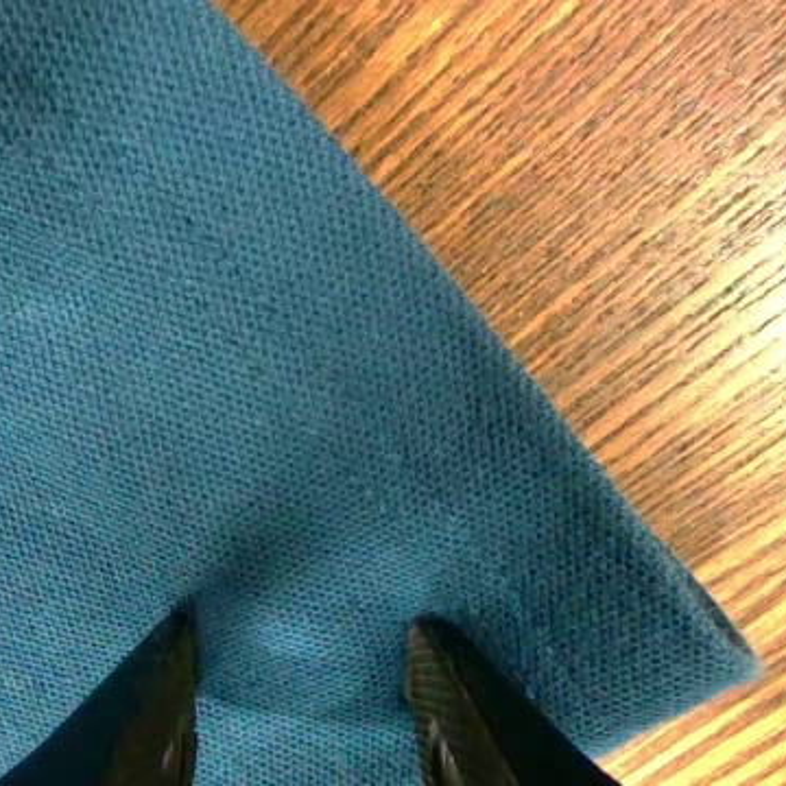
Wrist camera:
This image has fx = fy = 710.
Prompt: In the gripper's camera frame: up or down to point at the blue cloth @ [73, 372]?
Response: up

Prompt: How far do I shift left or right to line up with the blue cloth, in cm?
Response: left 3.1

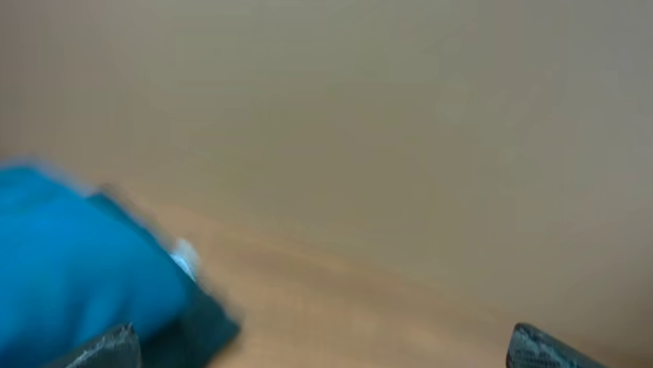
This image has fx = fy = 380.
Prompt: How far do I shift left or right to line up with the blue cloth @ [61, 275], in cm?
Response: left 17.2

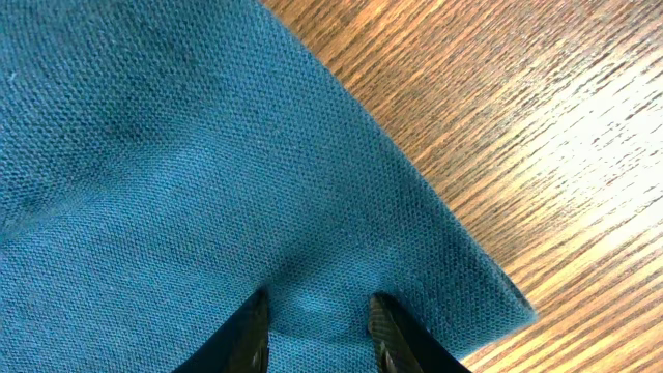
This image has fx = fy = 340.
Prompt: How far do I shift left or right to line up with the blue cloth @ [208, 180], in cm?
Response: left 3.1

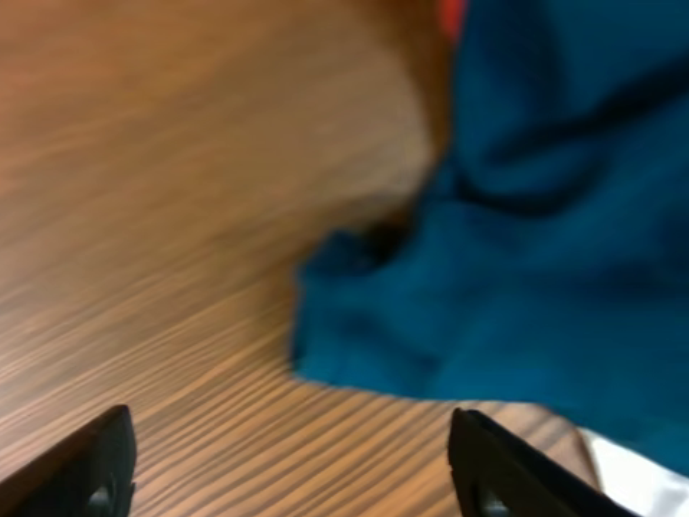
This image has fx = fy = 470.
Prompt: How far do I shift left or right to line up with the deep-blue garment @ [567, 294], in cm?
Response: right 13.0

